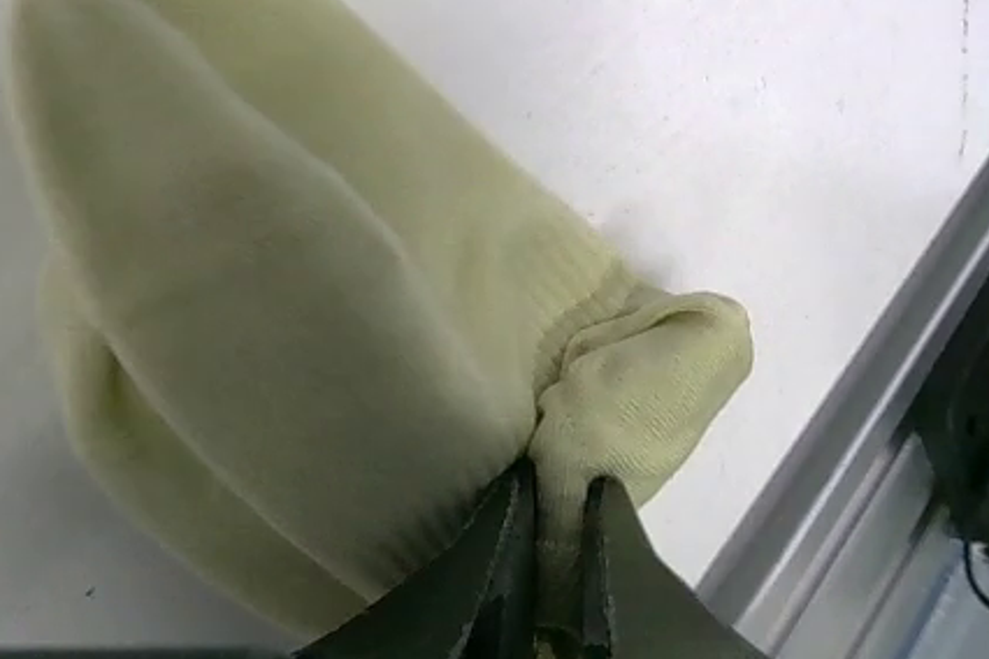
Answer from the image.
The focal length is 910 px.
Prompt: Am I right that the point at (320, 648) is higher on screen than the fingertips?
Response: No.

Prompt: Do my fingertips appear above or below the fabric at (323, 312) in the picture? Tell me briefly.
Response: In the picture, the fingertips are below the fabric at (323, 312).

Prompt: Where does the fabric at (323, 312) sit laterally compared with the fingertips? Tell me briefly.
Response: Taken left-right from the claw, the fabric at (323, 312) is located 1.1 in to the left.

